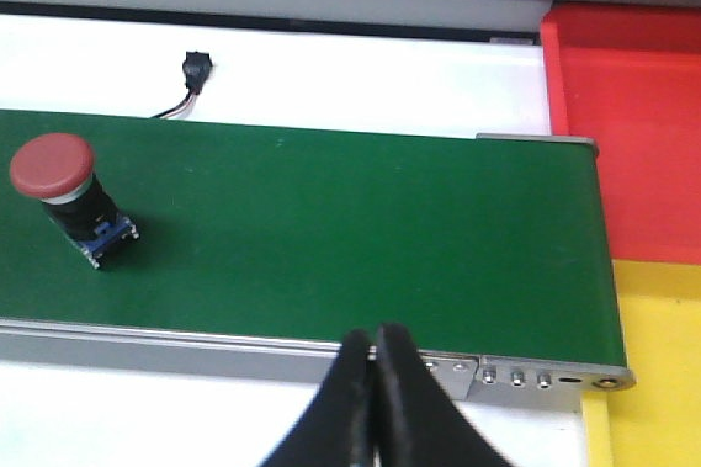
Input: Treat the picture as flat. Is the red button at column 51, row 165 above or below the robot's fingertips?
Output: Above.
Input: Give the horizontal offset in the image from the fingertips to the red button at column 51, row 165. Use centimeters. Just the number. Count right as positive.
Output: -15.6
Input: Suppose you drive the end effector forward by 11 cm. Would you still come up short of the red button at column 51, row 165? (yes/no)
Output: Yes.
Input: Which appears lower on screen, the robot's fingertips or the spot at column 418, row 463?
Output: The spot at column 418, row 463.
